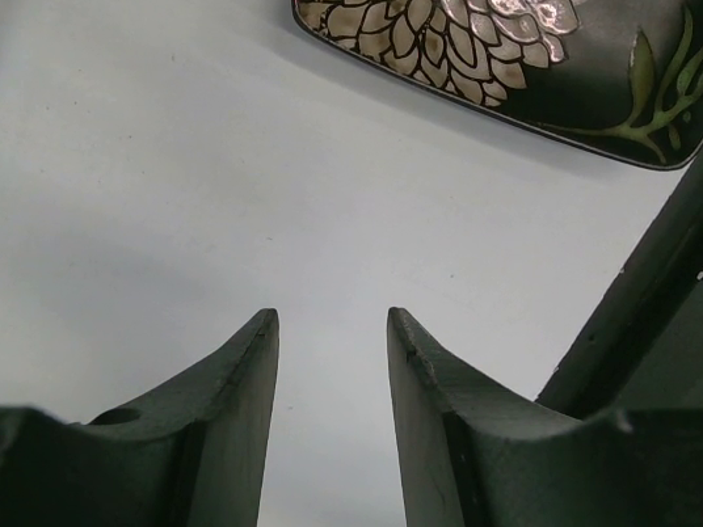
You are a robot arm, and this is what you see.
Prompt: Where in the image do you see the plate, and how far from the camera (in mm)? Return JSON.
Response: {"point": [505, 9], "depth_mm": 222}

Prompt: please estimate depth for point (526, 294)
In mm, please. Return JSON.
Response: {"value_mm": 276}

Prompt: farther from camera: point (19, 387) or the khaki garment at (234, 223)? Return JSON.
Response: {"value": null}

